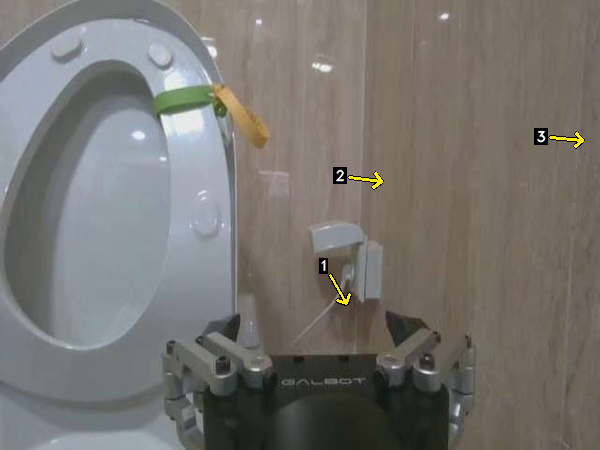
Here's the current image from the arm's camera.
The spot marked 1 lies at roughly 0.768 meters from the camera.
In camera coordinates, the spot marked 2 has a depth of 0.759 meters.
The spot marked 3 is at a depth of 0.284 meters.
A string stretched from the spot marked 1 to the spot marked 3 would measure 0.546 meters.
